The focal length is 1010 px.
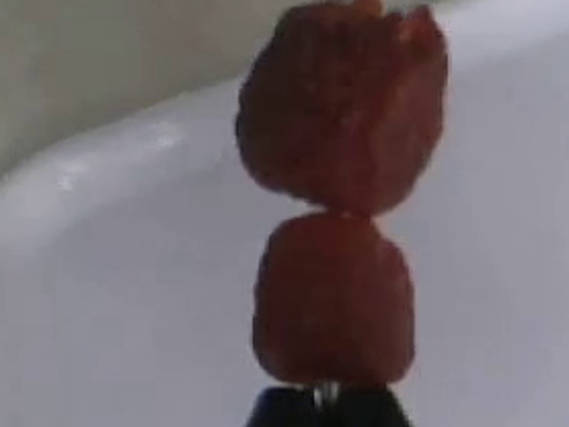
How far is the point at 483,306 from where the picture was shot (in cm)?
23.4

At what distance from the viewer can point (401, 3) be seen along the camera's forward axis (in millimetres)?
297

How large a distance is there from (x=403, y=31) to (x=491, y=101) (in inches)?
6.46

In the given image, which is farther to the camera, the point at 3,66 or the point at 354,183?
the point at 3,66

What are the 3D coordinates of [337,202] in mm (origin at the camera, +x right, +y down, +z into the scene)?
(6, -1, 111)

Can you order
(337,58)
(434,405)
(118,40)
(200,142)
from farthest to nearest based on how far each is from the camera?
(118,40) → (200,142) → (434,405) → (337,58)

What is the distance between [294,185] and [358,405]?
25 mm

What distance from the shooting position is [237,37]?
30.2 cm

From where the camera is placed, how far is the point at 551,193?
0.248 meters

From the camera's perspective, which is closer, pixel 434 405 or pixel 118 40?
pixel 434 405

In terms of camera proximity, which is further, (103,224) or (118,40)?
(118,40)

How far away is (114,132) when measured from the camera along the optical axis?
279 millimetres

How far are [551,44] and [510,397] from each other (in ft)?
0.342

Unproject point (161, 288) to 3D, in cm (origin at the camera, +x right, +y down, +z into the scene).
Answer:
(-3.1, 1.9, 25.6)

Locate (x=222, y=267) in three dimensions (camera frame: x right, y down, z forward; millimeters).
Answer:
(-15, 14, 256)

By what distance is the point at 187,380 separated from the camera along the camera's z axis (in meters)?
0.240

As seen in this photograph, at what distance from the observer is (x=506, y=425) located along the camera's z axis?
0.714 feet

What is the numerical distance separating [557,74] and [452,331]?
8.1cm

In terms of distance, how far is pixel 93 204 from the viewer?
0.275 meters

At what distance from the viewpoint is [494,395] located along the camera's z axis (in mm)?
222

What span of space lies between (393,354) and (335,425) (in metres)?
0.012

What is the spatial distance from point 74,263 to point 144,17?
9.0cm

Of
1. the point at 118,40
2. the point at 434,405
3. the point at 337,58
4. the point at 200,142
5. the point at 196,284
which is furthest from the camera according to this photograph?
the point at 118,40
